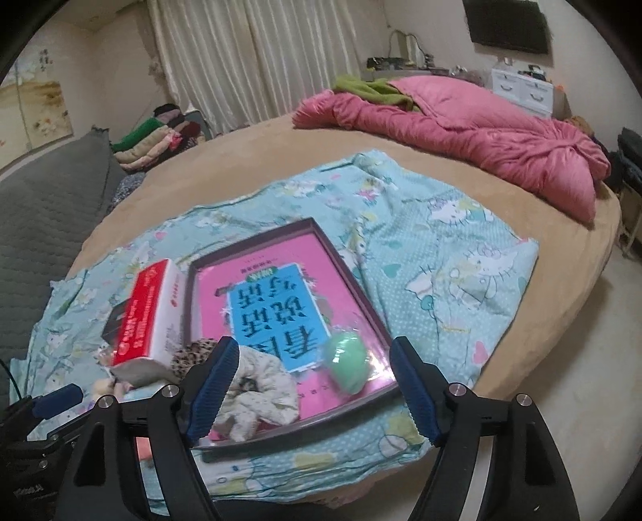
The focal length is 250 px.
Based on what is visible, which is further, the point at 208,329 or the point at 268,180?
the point at 268,180

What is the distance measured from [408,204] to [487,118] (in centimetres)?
50.4

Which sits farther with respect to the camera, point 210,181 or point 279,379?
point 210,181

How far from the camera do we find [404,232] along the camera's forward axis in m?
0.375

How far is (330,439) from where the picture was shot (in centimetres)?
19.7

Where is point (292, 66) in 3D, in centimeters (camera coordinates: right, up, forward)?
(-27.8, 237.3, 207.4)

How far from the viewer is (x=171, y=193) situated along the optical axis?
0.809 metres

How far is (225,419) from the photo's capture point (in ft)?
0.614

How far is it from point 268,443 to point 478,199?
0.526 meters

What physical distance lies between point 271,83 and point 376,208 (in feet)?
8.852

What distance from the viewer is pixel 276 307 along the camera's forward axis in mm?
321

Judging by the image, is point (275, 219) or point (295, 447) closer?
point (295, 447)

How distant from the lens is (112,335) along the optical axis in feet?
0.898

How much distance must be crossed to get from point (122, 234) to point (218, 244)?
52.2 centimetres

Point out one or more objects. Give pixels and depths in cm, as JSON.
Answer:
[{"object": "green egg-shaped sponge", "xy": [347, 363], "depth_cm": 21.2}, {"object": "pink quilt", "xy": [482, 136], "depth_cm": 46.2}, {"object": "pale blue cartoon-print sheet", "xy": [441, 249], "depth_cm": 32.8}, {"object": "cream scrunchie", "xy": [261, 395], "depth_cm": 21.1}, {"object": "dark-rimmed tray", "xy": [314, 274], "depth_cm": 35.2}, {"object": "red tissue pack", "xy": [149, 317], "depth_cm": 24.2}]

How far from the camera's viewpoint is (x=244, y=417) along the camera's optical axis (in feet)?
0.623

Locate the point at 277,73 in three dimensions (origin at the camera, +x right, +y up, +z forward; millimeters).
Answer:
(-441, 2260, 2083)

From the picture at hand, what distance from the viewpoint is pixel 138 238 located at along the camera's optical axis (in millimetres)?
599
